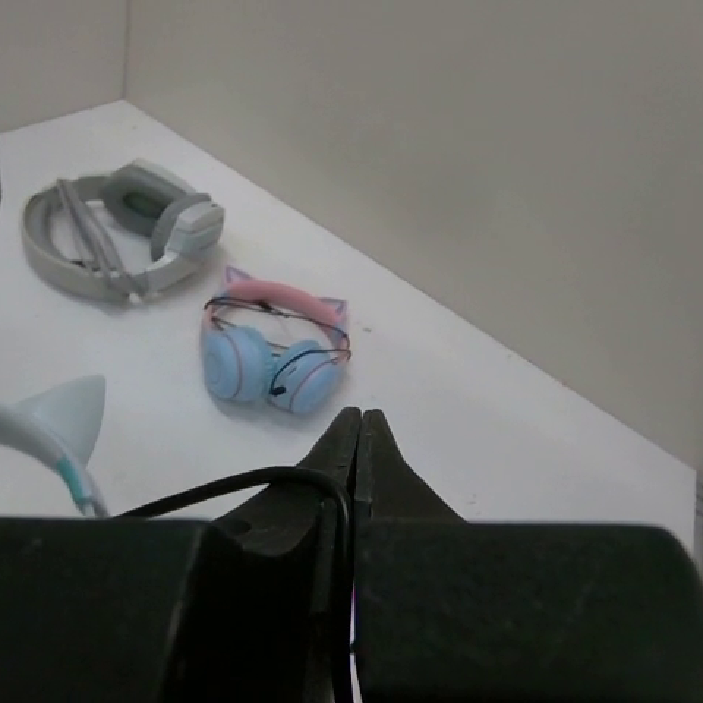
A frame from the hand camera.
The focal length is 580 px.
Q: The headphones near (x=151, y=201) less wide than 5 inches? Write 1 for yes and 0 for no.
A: 0
